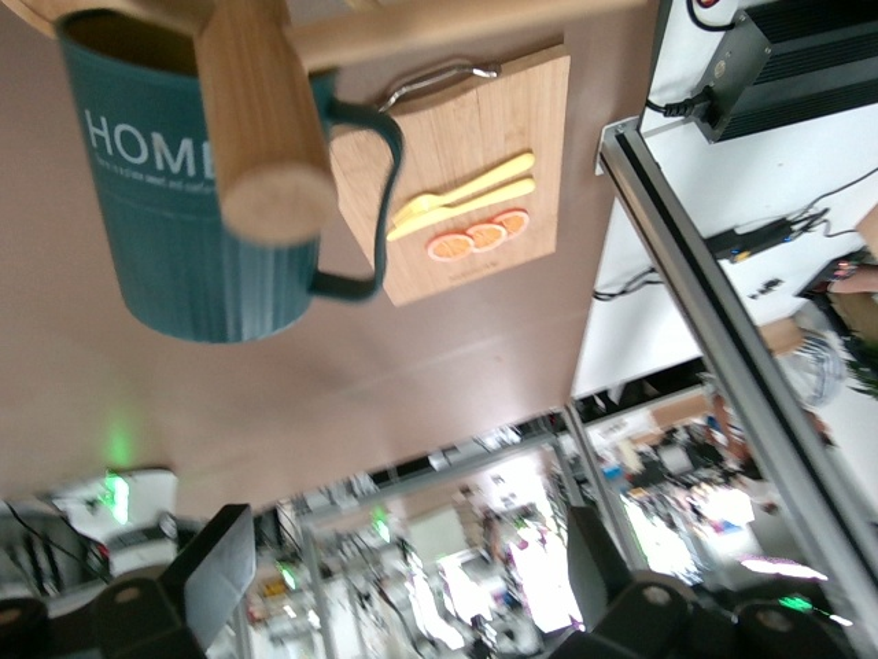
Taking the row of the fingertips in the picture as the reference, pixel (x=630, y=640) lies below it.
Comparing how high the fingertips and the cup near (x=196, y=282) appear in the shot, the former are lower.
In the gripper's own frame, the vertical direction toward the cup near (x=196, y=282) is up.
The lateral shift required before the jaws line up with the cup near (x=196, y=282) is 7 centimeters left.
